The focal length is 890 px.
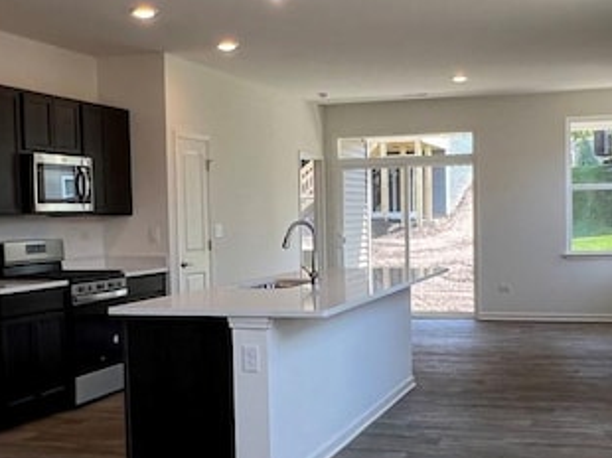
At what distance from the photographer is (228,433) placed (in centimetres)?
410

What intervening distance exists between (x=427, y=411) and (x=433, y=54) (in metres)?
3.33

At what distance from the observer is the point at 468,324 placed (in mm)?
10126

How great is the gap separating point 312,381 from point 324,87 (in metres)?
5.60

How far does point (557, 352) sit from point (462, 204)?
325 cm

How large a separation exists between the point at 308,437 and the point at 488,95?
22.5 feet

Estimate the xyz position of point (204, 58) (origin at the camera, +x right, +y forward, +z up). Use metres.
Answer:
(-0.87, 7.71, 1.46)

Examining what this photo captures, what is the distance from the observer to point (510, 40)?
7.19 metres

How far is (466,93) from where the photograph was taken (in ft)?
33.9

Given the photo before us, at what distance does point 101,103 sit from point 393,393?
138 inches

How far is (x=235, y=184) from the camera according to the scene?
8.70m

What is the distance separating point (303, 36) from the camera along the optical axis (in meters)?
6.89

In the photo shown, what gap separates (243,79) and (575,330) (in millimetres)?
4373

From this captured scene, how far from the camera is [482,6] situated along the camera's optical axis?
6.01m

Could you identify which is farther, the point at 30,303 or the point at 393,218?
the point at 393,218

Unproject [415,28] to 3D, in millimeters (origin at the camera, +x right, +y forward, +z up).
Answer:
(819, 6663, 1488)

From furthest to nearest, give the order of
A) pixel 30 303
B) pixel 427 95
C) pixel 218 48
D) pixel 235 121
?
1. pixel 427 95
2. pixel 235 121
3. pixel 218 48
4. pixel 30 303

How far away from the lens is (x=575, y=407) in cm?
578

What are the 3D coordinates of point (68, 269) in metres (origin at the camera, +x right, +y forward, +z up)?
(-1.87, 7.04, -0.32)

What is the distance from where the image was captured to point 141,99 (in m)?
7.48

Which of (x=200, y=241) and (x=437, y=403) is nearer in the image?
(x=437, y=403)

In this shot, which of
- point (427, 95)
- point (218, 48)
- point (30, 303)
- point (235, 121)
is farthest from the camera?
point (427, 95)

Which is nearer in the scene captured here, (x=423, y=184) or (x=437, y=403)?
(x=437, y=403)
